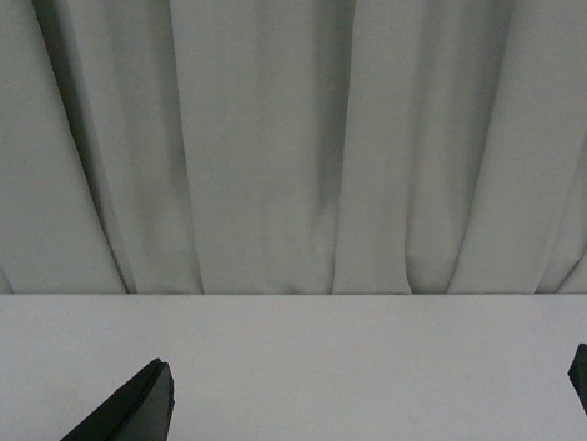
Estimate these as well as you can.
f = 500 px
<question>I need to know which is nearer the camera, the surface at [312, 74] or the surface at [81, 440].</question>
<answer>the surface at [81, 440]</answer>
<question>When you look at this picture and think about how far things are from the camera, which would you say is nearer, the surface at [370, 302] or the surface at [359, 176]?</question>
<answer>the surface at [359, 176]</answer>
<question>At what distance from the camera does the surface at [219, 432] appear?</question>
<answer>15.5 in</answer>
